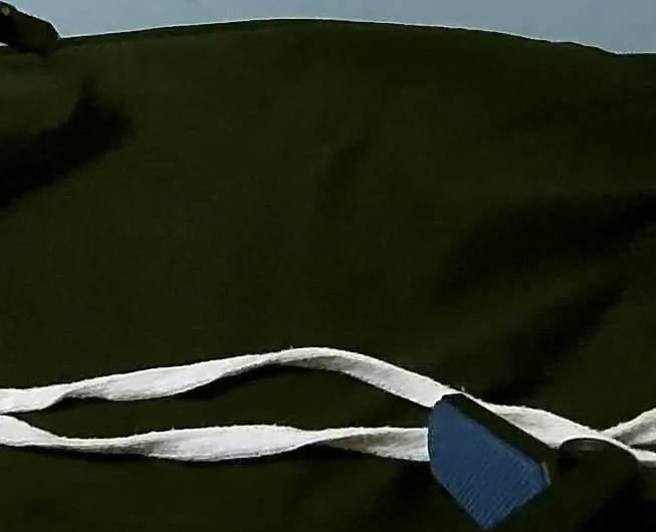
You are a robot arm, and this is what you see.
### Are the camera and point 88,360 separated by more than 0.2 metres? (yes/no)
yes

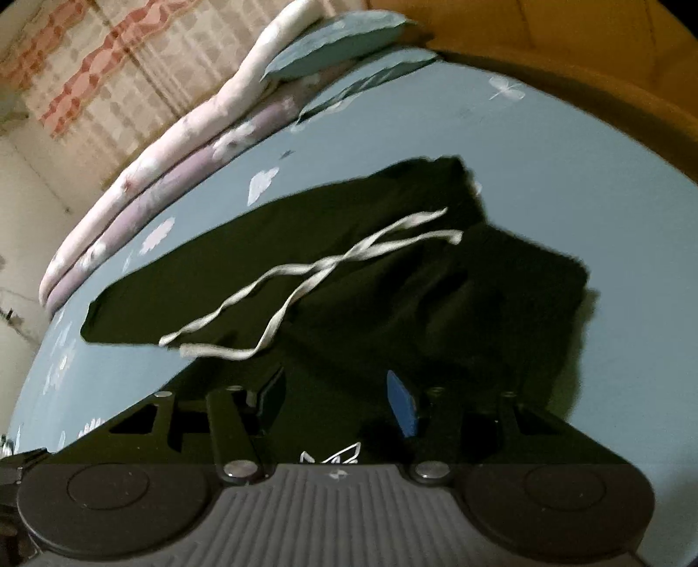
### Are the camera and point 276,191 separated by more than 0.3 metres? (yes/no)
yes

